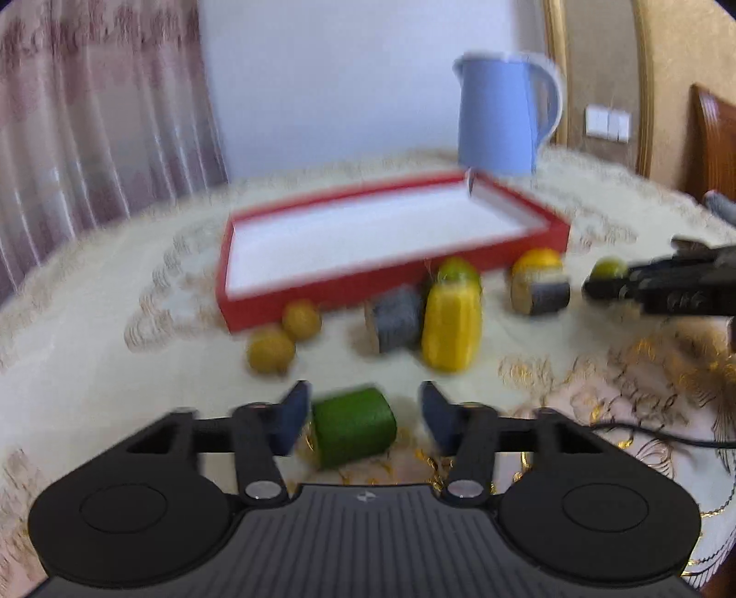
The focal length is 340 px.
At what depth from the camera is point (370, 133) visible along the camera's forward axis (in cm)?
117.9

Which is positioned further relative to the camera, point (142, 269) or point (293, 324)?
point (142, 269)

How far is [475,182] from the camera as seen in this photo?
429 mm

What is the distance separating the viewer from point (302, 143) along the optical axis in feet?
4.004

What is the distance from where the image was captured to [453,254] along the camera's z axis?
253mm

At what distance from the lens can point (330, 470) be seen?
145 millimetres

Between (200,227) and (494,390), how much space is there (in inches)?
17.86

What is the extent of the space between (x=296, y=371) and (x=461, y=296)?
0.108 meters

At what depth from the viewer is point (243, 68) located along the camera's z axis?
104.3cm

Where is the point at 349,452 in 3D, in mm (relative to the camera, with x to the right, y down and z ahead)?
(-7, 62, 137)

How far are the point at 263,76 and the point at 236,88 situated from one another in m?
0.123

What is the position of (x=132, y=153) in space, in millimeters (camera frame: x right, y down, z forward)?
(-731, -478, 821)

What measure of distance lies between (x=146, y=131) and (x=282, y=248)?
3.240 feet

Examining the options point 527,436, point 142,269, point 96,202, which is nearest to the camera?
point 527,436

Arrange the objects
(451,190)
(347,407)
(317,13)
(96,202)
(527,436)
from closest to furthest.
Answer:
1. (527,436)
2. (347,407)
3. (451,190)
4. (96,202)
5. (317,13)

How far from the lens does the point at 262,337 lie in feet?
0.661

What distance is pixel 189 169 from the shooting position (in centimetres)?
113.9

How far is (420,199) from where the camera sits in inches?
16.74

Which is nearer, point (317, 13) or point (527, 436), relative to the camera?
point (527, 436)

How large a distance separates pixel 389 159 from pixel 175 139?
885 millimetres

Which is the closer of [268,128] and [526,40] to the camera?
[526,40]

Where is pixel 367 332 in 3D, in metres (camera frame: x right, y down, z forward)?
(0.001, 0.018, 0.233)

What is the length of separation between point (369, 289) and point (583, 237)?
0.270 meters
